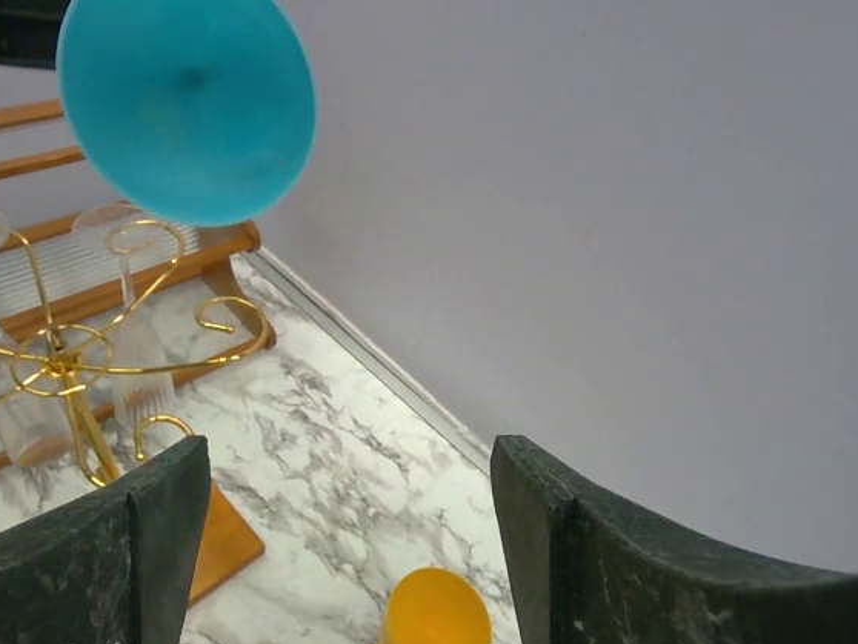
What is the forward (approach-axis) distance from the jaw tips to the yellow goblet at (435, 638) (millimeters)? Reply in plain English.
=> 67 millimetres more.
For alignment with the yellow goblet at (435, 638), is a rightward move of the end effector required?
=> Yes
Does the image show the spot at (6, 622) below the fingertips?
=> Yes.
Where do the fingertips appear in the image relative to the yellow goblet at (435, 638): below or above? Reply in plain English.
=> The fingertips appear above the yellow goblet at (435, 638) in the image.
